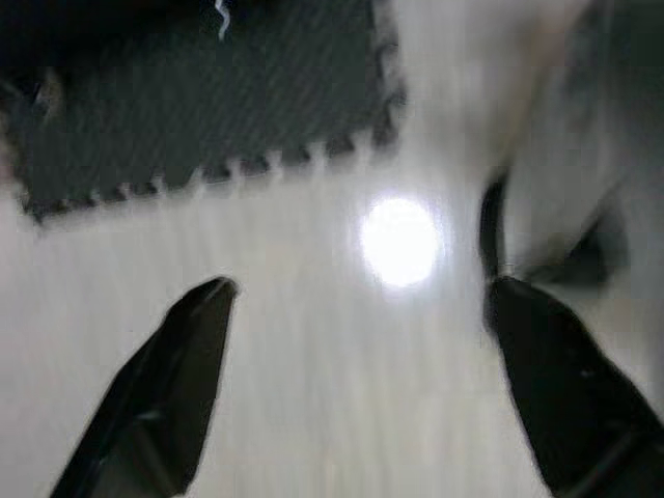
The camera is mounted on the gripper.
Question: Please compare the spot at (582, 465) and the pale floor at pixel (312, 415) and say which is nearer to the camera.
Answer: spot at (582, 465)

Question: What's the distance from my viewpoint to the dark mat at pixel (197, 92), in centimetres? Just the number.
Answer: 51.4

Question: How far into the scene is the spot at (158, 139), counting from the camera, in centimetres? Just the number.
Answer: 54.4

